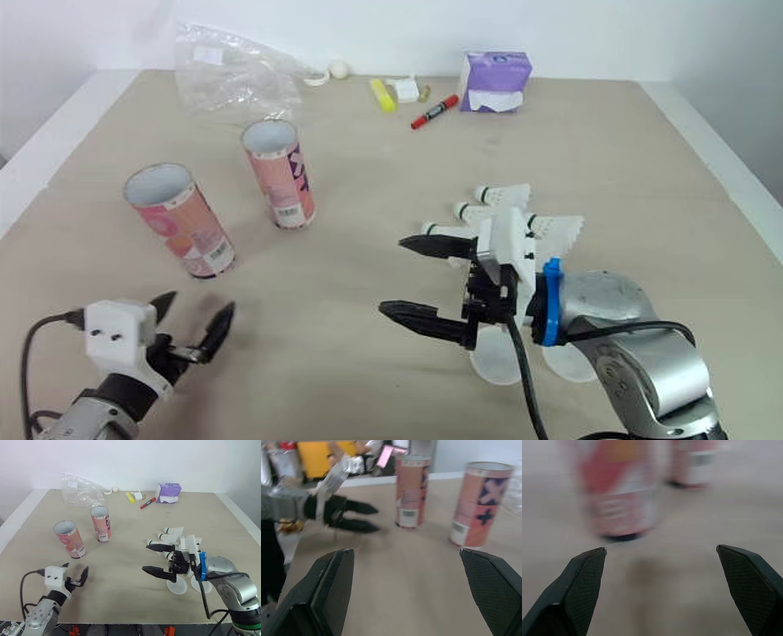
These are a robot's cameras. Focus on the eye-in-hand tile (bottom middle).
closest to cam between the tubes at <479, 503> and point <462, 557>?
point <462, 557>
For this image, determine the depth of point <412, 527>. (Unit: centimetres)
37.4
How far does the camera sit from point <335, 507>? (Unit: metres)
0.293
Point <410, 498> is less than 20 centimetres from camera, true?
No.
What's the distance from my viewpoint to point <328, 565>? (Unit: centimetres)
6.9
